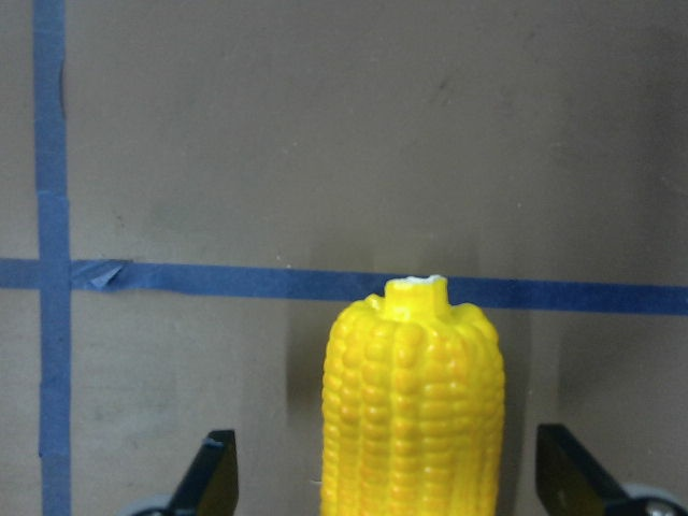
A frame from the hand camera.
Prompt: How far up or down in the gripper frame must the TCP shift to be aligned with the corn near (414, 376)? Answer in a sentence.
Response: The gripper-frame vertical offset from the gripper line to the corn near (414, 376) comes out to 3.3 cm up.

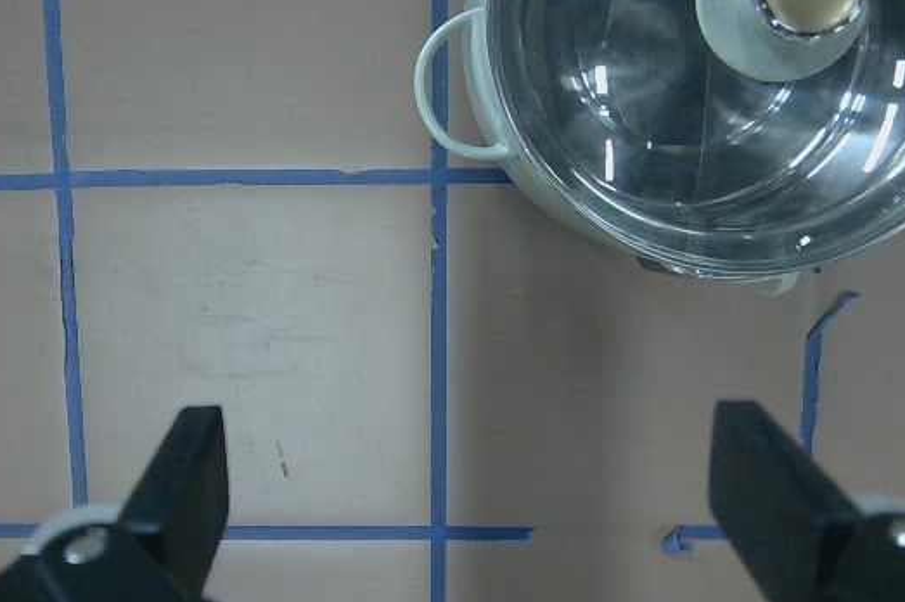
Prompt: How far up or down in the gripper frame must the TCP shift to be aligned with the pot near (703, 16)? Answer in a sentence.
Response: The gripper-frame vertical offset from the gripper line to the pot near (703, 16) comes out to 8.7 cm up.

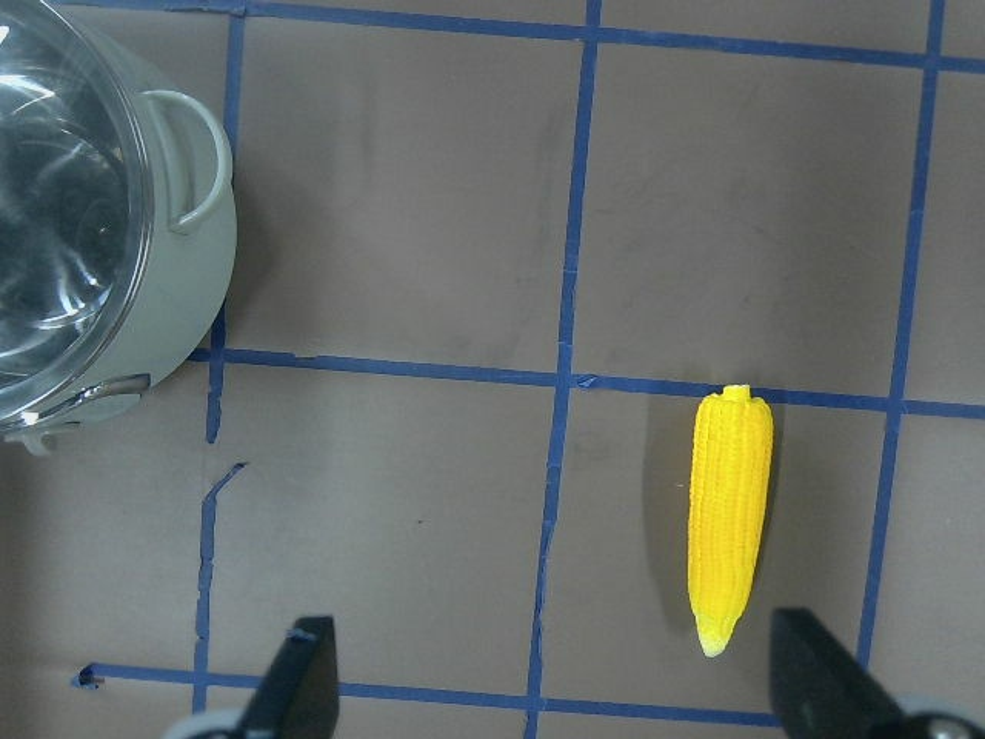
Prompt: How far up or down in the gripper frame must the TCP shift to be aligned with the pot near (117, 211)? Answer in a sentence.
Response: The gripper-frame vertical offset from the gripper line to the pot near (117, 211) comes out to 12.8 cm up.

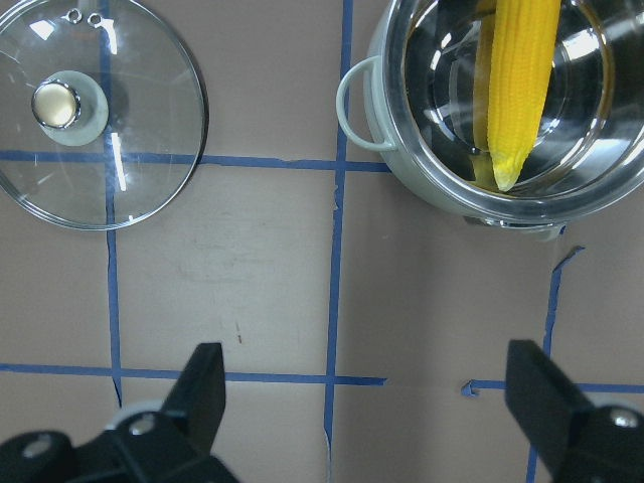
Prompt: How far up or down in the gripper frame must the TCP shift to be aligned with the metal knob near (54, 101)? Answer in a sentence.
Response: The gripper-frame vertical offset from the gripper line to the metal knob near (54, 101) comes out to 10.5 cm up.

